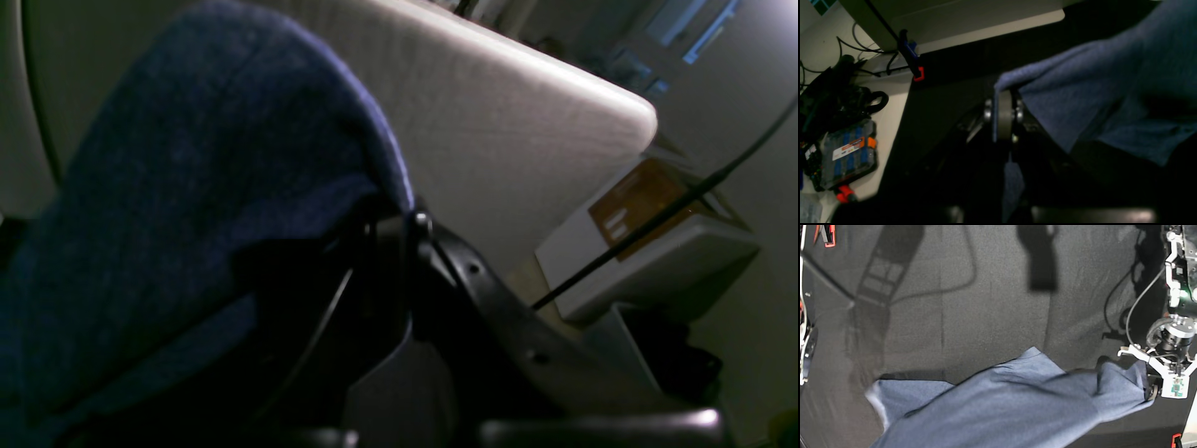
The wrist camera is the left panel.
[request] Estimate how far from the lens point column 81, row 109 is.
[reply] 0.382 m
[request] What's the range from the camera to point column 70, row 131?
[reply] 0.397 m
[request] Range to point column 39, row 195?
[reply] 0.452 m
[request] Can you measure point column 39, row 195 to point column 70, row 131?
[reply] 0.133 m
